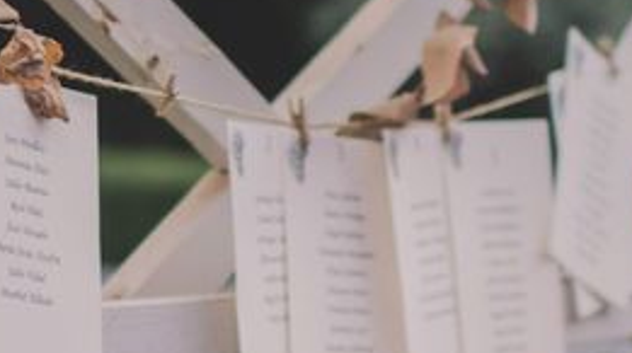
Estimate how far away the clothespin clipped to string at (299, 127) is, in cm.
121.3
